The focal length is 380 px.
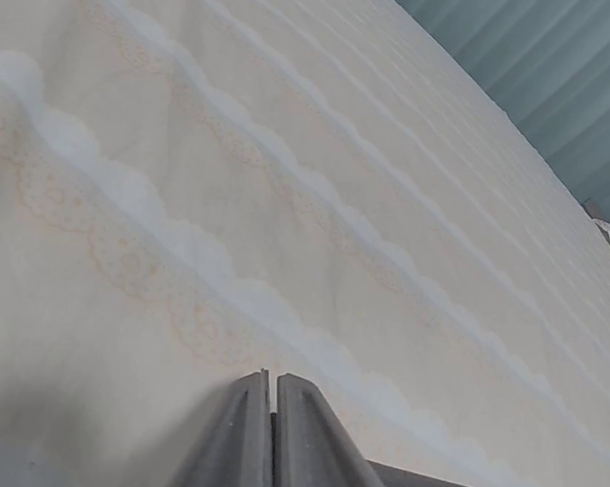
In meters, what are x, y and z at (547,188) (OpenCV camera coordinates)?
(0.544, -0.108, 0.781)

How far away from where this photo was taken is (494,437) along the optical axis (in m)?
0.171

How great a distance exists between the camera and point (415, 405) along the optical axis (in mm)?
148

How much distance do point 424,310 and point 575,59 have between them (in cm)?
153.0

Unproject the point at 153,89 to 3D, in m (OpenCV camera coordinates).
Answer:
(-0.061, -0.061, 0.138)

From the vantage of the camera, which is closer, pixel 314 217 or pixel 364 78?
pixel 314 217

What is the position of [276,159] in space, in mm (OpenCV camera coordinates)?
(-13, -38, 170)

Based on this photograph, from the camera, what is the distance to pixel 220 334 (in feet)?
0.360

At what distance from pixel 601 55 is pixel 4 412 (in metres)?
1.732

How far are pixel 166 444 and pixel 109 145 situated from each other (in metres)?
0.091

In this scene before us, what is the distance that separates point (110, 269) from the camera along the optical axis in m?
0.096

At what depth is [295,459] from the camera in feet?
0.220

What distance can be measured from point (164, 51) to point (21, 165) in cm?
9.4

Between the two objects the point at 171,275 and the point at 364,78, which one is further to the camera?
the point at 364,78

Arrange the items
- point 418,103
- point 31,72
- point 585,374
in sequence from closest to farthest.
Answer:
point 31,72
point 585,374
point 418,103

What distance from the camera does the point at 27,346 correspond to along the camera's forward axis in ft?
0.241

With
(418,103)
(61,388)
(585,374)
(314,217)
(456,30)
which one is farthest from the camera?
(456,30)

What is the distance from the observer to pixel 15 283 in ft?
0.254

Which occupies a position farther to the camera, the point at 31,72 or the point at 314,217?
the point at 314,217

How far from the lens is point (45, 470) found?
64mm

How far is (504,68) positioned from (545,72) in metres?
0.161

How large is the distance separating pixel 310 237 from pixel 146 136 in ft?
0.248

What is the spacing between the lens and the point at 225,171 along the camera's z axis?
14.5cm
